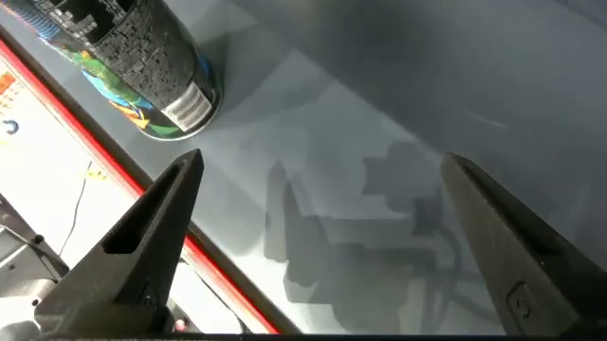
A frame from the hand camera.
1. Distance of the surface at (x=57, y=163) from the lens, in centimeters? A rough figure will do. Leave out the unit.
22
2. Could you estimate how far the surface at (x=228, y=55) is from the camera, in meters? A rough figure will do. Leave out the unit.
0.23
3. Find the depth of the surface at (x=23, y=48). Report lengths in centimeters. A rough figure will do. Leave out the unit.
24
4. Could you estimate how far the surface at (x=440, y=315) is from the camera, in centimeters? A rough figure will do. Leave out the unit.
18
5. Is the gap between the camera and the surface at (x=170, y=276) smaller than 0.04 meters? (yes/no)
no
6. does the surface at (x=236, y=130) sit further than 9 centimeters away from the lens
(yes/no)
yes
